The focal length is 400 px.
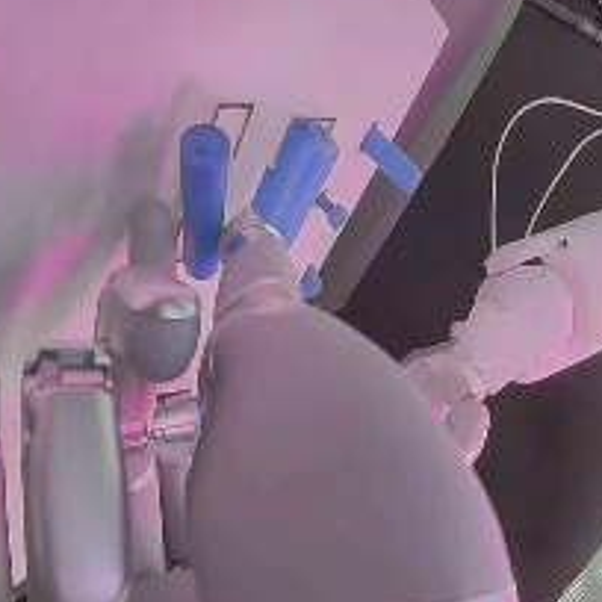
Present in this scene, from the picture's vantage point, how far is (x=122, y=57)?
88 millimetres

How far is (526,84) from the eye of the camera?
642mm

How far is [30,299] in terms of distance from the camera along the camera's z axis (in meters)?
0.106

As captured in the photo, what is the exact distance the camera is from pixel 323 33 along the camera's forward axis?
160 millimetres

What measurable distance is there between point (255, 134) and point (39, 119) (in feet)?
0.271

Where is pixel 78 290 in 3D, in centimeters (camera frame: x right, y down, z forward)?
(-7.7, -0.4, 12.4)

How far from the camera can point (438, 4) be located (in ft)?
0.836

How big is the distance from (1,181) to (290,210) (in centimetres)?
11.2

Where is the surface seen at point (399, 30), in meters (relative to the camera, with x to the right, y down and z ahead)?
(0.065, -0.132, 0.225)

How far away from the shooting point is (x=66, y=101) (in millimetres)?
81

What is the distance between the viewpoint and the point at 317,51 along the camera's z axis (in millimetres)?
165

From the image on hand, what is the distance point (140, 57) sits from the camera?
94 millimetres

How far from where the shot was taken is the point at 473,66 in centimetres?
49.7

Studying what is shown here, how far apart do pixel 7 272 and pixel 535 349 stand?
41.2 centimetres

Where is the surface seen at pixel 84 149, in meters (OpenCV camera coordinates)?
(-0.058, -0.034, 0.094)
